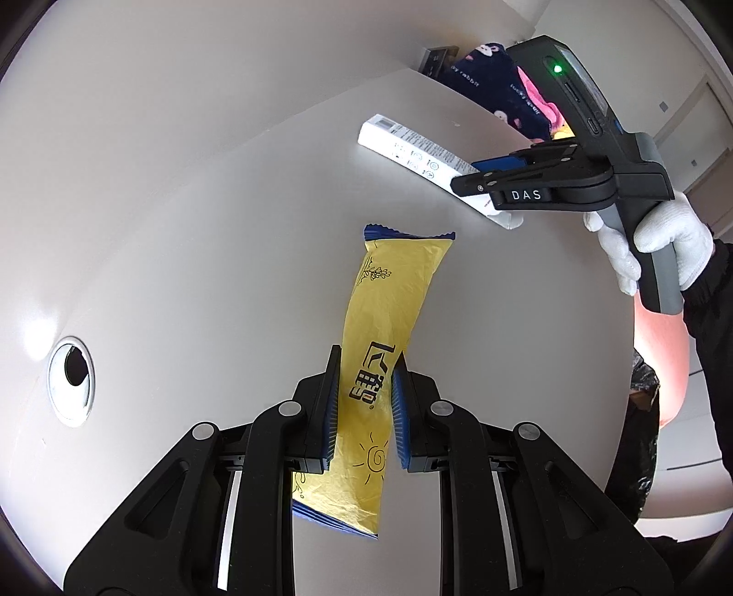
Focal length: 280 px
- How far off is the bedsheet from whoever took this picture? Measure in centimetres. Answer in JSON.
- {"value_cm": null}
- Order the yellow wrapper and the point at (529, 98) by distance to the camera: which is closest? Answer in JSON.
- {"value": "yellow wrapper"}
